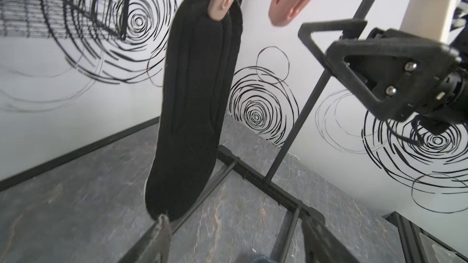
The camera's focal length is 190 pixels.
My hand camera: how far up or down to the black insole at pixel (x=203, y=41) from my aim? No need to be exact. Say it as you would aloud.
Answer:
Up: seven centimetres.
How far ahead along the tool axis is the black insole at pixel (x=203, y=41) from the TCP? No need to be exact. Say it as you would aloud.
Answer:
Ten centimetres.
